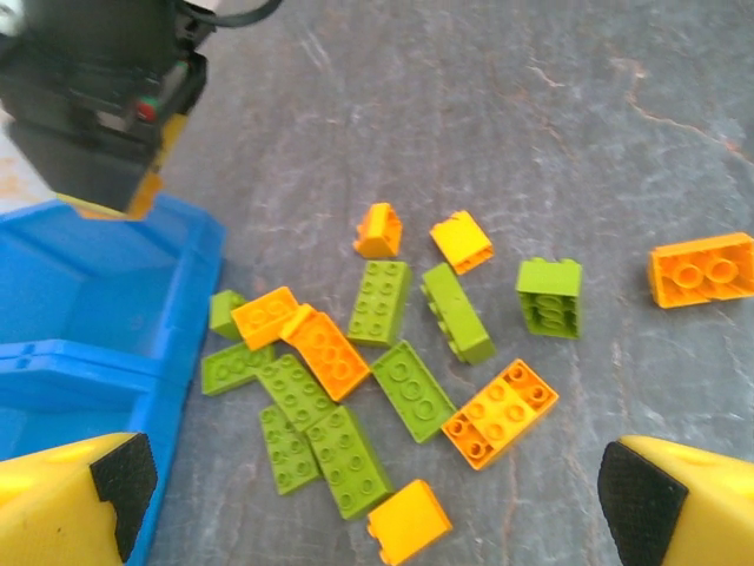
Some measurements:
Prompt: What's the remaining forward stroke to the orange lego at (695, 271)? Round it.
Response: 0.17 m or so.

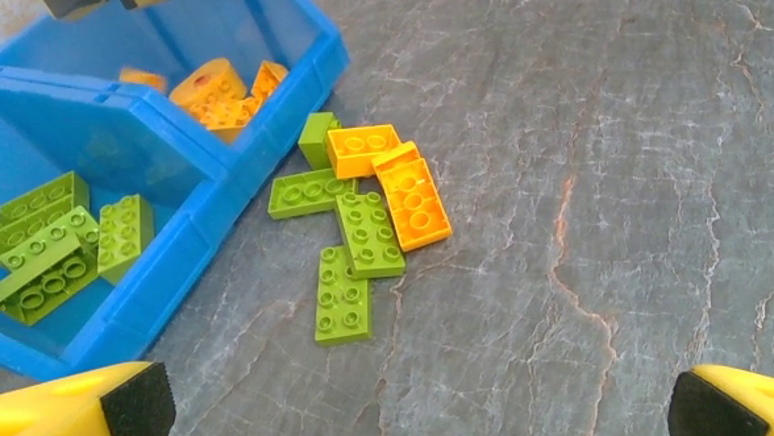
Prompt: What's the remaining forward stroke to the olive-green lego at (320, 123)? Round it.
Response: 0.30 m or so.

